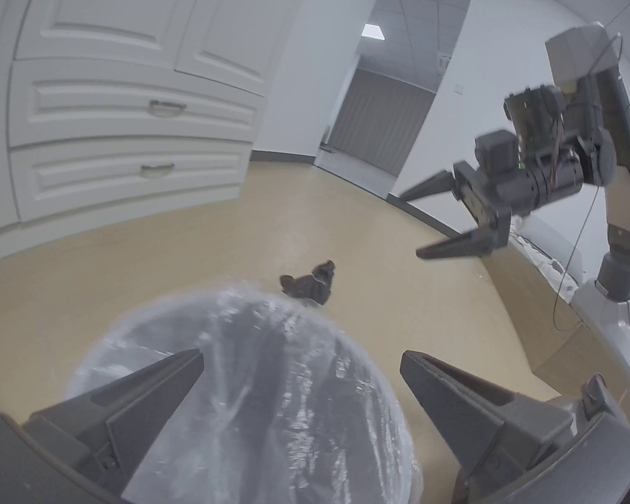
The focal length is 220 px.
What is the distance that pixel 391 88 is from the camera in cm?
477.1

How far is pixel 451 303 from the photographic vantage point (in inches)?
33.99

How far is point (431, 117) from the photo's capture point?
67.51 inches

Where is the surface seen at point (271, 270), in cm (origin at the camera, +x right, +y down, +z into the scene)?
(-12.5, 5.2, 61.8)

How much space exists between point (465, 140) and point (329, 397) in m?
2.284

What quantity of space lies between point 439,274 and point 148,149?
4.394 feet

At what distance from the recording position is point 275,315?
8.05 inches

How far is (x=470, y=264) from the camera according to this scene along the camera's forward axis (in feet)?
4.866

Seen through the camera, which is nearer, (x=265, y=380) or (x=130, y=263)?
(x=265, y=380)

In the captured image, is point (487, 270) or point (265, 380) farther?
point (487, 270)

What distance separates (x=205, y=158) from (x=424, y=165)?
1944 mm

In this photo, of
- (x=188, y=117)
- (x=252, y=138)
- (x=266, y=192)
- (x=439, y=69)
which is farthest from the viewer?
(x=439, y=69)

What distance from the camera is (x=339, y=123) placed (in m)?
5.745

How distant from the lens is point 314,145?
2.272 m

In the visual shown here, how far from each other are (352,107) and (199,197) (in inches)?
246.03

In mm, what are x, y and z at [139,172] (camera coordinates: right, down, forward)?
(-494, -224, 484)

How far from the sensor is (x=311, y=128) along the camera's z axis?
2.034m

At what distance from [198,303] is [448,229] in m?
2.245

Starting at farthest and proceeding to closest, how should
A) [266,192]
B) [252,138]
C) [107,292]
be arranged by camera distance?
[266,192], [252,138], [107,292]

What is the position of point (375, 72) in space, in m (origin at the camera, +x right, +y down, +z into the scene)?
(1.709, -4.833, 4.797)

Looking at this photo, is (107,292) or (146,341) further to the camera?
(107,292)

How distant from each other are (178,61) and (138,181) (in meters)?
0.352

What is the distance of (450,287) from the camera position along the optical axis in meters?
0.998
